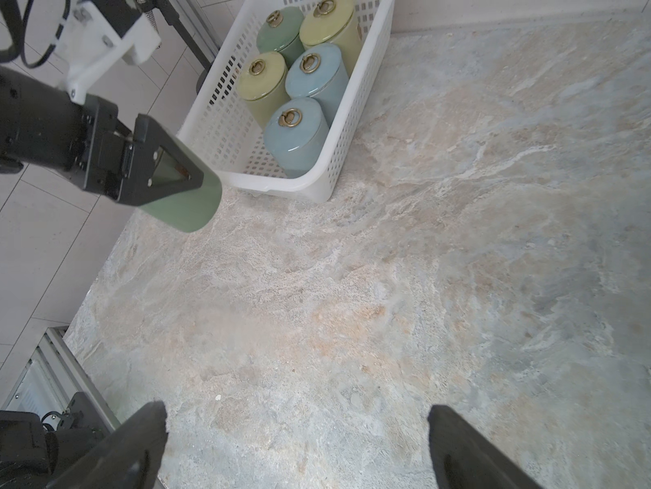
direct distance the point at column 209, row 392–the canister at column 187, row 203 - 24.9 cm
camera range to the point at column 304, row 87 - 36.4 cm
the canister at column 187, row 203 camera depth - 28.6 cm
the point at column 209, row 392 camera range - 36.4 cm
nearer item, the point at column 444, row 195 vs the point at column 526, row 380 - the point at column 526, row 380
